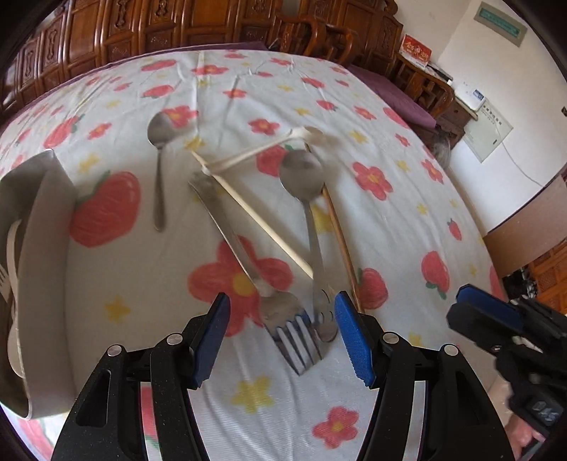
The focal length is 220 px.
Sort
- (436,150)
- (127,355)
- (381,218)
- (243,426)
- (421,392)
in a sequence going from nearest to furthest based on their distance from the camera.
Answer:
(127,355), (243,426), (421,392), (381,218), (436,150)

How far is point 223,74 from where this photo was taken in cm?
28.1

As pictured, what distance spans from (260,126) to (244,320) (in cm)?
20.2

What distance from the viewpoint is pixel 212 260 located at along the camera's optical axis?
143 mm

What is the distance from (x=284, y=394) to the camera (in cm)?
11.3

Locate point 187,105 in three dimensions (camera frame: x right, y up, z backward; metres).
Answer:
(-0.121, 0.173, -0.219)

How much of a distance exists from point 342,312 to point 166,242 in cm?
12.4

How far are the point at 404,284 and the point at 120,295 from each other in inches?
8.90

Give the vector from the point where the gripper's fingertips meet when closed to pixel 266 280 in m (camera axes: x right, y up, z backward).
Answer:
(-0.011, 0.009, -0.015)

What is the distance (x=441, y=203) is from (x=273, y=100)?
28.1cm

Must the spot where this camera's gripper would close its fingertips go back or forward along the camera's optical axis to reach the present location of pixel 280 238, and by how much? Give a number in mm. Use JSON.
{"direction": "forward", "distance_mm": 30}

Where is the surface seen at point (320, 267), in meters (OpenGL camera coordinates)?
(0.027, -0.019, -0.157)

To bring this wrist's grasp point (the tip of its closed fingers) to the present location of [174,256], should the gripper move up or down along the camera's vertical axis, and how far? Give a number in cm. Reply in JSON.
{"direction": "up", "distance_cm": 2.5}

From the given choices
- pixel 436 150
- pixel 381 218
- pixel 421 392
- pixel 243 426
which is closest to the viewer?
pixel 243 426

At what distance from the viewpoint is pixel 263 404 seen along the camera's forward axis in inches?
4.22

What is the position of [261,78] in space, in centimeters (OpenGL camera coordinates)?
(-3.7, 27.8, -29.5)

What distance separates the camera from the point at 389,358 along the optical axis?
0.066 m

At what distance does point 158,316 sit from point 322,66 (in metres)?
0.602

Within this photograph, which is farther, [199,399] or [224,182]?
[224,182]

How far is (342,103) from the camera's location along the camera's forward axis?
0.310 meters

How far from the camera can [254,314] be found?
0.133 m

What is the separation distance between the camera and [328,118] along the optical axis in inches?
10.57

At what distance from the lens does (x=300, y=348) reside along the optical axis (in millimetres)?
124

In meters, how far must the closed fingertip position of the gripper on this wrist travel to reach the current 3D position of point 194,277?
0.059

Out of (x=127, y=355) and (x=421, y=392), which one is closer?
(x=127, y=355)

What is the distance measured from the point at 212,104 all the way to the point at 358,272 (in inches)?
10.11

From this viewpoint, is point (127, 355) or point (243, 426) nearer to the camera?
point (127, 355)
